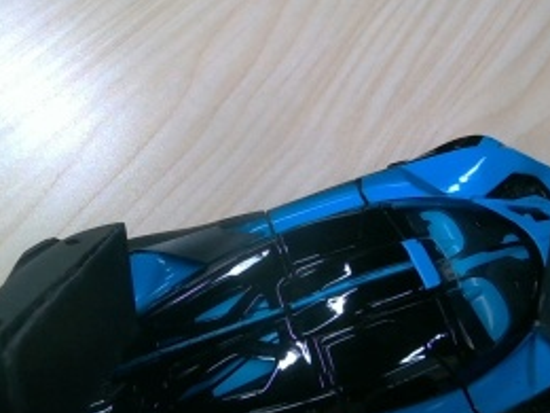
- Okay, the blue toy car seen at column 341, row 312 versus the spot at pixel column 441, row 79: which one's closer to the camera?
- The blue toy car seen at column 341, row 312 is closest.
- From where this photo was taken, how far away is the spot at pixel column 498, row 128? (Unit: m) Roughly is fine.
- About 0.16 m from the camera.
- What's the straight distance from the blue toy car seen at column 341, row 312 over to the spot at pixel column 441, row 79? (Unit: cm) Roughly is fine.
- Roughly 12 cm.
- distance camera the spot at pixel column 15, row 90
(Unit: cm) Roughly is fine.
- About 18 cm.
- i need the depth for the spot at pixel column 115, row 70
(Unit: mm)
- The camera is 186 mm from the spot at pixel column 115, row 70.
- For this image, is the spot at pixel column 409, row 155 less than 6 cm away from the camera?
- no
